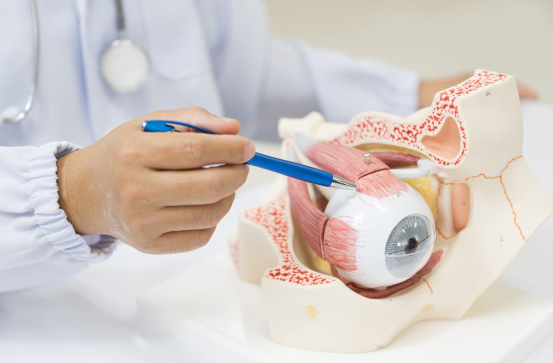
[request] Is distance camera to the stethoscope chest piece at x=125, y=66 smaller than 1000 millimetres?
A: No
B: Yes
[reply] B
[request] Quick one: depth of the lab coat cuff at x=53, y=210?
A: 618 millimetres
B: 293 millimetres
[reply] A
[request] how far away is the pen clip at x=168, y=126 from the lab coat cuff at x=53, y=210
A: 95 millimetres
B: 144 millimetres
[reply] A
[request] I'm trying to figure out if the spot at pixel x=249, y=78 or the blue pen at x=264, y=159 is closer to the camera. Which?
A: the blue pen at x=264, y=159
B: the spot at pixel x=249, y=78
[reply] A
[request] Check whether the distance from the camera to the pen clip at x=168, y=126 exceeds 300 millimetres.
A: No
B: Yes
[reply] B
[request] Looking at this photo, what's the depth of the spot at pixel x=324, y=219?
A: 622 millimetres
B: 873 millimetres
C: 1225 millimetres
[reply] A
